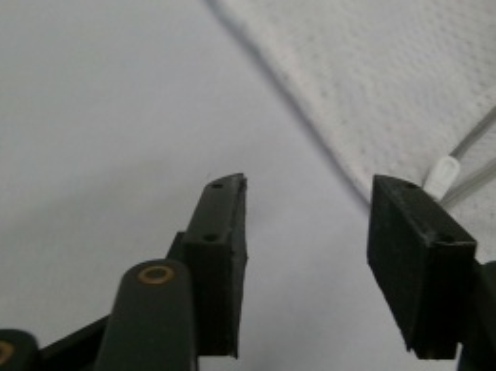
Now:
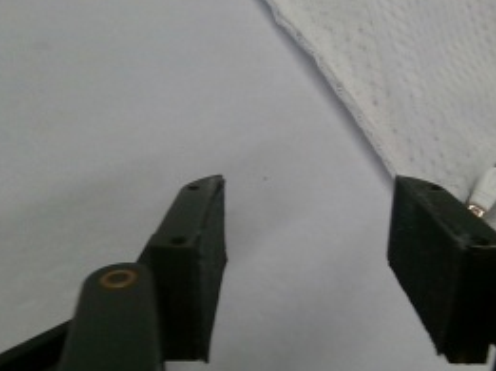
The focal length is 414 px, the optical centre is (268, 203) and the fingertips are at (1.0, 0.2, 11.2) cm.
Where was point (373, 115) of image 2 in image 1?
[321, 106]
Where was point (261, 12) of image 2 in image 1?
[203, 7]
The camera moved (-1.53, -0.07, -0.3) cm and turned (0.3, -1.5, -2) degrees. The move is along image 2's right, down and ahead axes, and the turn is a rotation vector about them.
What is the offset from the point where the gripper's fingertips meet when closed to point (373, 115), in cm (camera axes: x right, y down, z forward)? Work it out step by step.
Match in image 1: (321, 106)
Lens distortion: small
With the camera's turn undone = (321, 106) rotated by (-0.3, 1.5, 2) degrees = (335, 110)
Shift in x = 335 - 373 = -38 px
Pixels from centre = 335 - 268 = 67 px
Depth = (focal length * move right - pixels from centre * move ahead) / shift = (414 * (-1.53) - 67 * (-0.3)) / (-38) = (-633.42 - (-20.1)) / (-38) = -613.32 / (-38) = 16.1 cm
Right of the camera = (x - centre x) * depth / focal length = (373 - 268) * 16.1 / 414 = 4.1 cm
Down from the camera = (y - centre y) * depth / focal length = (115 - 203) * 16.1 / 414 = -3.4 cm
Offset = (right, down, depth) - fingertips = (4.1, -3.4, 16.1) - (1.0, 0.2, 11.2) = (3.1, -3.6, 4.9) cm
Is that point where the fingertips would close? no
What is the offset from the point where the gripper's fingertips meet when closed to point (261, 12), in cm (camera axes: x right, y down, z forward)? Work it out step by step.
Match in image 1: (203, 7)
Lens distortion: small
With the camera's turn undone = (203, 7) rotated by (-0.3, 1.5, 2) degrees = (221, 8)
Shift in x = 221 - 261 = -40 px
Pixels from centre = 221 - 268 = -47 px
Depth = (focal length * move right - pixels from centre * move ahead) / shift = (414 * (-1.53) - (-47) * (-0.3)) / (-40) = (-633.42 - 14.1) / (-40) = -647.52 / (-40) = 16.2 cm
Right of the camera = (x - centre x) * depth / focal length = (261 - 268) * 16.2 / 414 = -0.3 cm
Down from the camera = (y - centre y) * depth / focal length = (12 - 203) * 16.2 / 414 = -7.5 cm
Offset = (right, down, depth) - fingertips = (-0.3, -7.5, 16.2) - (1.0, 0.2, 11.2) = (-1.3, -7.7, 5.0) cm
Is that point where the fingertips would close? no
